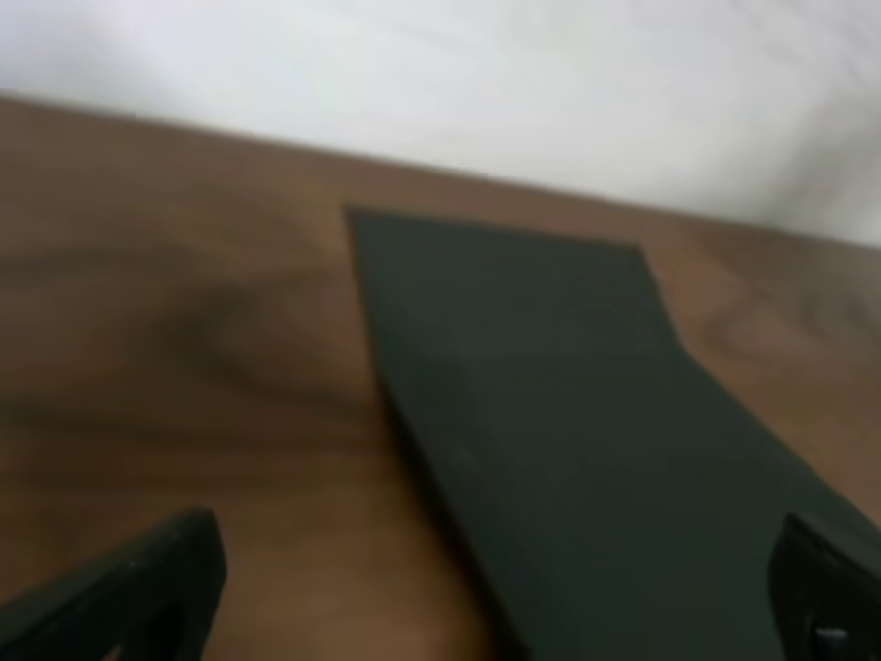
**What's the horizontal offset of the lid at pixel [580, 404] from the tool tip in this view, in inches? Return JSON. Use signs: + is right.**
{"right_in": 1.7}

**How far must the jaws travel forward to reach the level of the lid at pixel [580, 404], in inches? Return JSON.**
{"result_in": 7.1}

